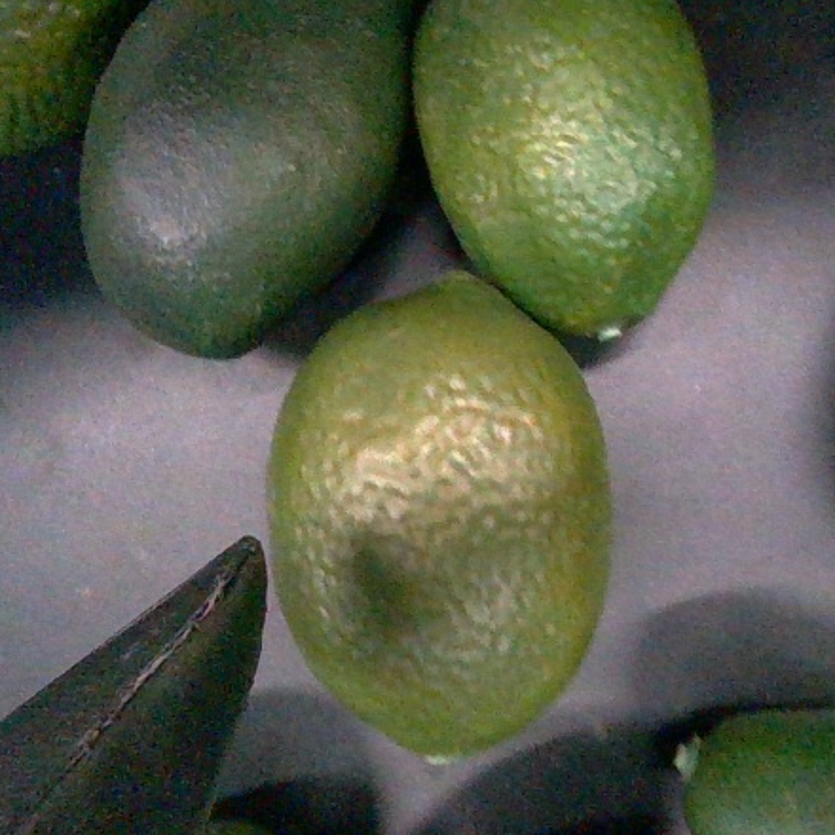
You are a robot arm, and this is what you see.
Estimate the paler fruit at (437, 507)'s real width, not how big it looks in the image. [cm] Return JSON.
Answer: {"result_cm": 6.2}
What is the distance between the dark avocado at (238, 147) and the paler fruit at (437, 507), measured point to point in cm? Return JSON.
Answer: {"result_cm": 7.2}
